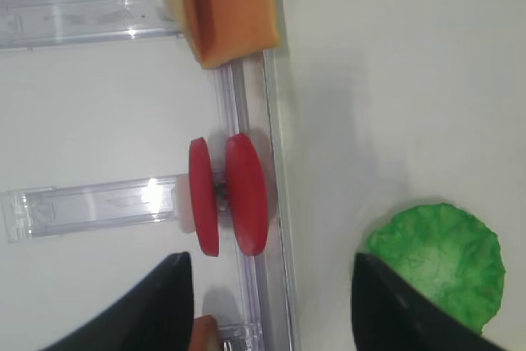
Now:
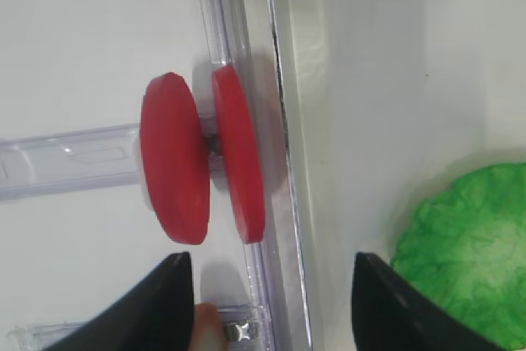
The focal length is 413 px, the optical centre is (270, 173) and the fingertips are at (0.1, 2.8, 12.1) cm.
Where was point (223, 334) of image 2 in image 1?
[221, 348]
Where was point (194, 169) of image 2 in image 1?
[212, 204]
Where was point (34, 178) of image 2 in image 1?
[79, 218]
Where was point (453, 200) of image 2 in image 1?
[393, 232]
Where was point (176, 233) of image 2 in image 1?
[206, 250]
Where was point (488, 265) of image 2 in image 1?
[422, 281]
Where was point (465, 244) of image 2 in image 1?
[404, 265]
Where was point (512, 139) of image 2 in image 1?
[429, 189]
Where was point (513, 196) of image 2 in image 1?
[434, 228]
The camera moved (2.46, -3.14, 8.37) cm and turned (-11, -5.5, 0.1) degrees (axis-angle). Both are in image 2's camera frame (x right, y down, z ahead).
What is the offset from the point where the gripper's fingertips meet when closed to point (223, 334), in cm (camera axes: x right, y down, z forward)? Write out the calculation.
In image 1: (221, 348)
Lens distortion: small
With the camera's turn undone = (221, 348) rotated by (11, 5.5, -0.1) degrees = (263, 260)
Disparity in y = 260 - 334 = -74 px
Pixels from centre = 260 - 173 = 87 px
Depth = (focal length * move down - pixels from centre * move ahead) / disparity = (413 * (-3.14) - 87 * 8.37) / (-74) = (-1296.82 - 728.19) / (-74) = -2025.01 / (-74) = 27.4 cm
Right of the camera = (x - centre x) * depth / focal length = (223 - 270) * 27.4 / 413 = -3.1 cm
Down from the camera = (y - centre y) * depth / focal length = (334 - 173) * 27.4 / 413 = 10.7 cm
From the fingertips = (right, down, depth) - fingertips = (-3.1, 10.7, 27.4) - (0.1, 2.8, 12.1) = (-3.2, 7.9, 15.3) cm
Between the fingers? no
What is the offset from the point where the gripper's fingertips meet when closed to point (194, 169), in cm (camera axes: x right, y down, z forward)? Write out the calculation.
In image 1: (212, 204)
Lens distortion: small
With the camera's turn undone = (212, 204) rotated by (11, 5.5, -0.1) degrees = (252, 125)
Disparity in x = 252 - 194 = 58 px
Pixels from centre = 252 - 270 = -18 px
Depth = (focal length * move right - pixels from centre * move ahead) / disparity = (413 * 2.46 - (-18) * 8.37) / 58 = (1015.98 - (-150.66)) / 58 = 1166.64 / 58 = 20.1 cm
Right of the camera = (x - centre x) * depth / focal length = (194 - 270) * 20.1 / 413 = -3.7 cm
Down from the camera = (y - centre y) * depth / focal length = (169 - 173) * 20.1 / 413 = -0.2 cm
From the fingertips = (right, down, depth) - fingertips = (-3.7, -0.2, 20.1) - (0.1, 2.8, 12.1) = (-3.8, -3.0, 8.0) cm
Between the fingers? no
